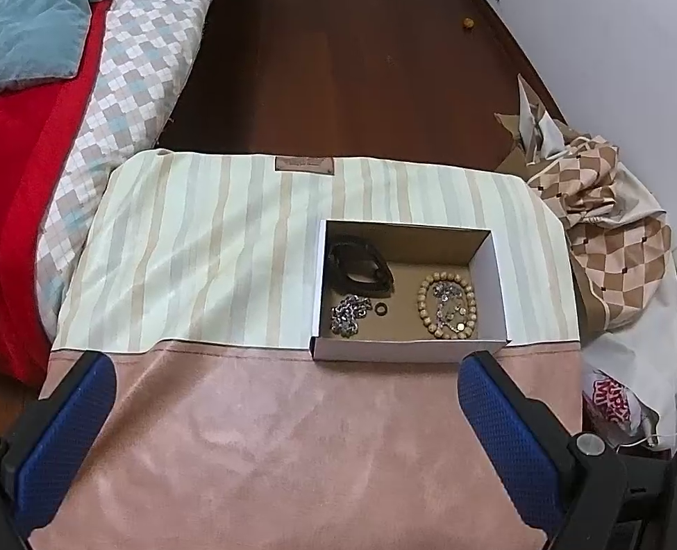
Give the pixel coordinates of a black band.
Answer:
[358,270]

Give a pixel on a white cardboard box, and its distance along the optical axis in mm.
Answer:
[494, 277], 408 mm

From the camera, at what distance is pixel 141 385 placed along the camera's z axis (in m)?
0.366

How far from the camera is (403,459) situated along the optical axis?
38.0 cm

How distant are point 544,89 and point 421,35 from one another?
53.9cm

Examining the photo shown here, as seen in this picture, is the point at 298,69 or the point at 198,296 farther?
the point at 298,69

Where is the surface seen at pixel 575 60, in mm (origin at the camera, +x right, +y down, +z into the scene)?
(768, -633, 1055)

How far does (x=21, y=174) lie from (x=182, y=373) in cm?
33.6

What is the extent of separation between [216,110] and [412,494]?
1171 millimetres

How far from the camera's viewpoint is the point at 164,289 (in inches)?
16.99

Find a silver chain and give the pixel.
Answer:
[346, 315]

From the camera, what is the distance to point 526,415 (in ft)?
0.295

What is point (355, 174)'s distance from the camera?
0.527 meters

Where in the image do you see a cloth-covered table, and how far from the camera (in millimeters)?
(212, 246), 461 millimeters

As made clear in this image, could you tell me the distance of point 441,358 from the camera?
41.0 cm

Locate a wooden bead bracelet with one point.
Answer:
(422, 301)

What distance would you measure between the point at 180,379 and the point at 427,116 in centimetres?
113.5

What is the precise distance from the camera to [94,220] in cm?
46.3

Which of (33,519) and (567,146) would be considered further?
(567,146)

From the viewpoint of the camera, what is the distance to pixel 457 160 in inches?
46.23

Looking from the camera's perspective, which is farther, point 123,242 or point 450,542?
point 123,242

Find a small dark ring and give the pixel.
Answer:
[380,310]

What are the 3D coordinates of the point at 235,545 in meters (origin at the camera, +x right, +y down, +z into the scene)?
(-0.085, 0.252, 0.327)
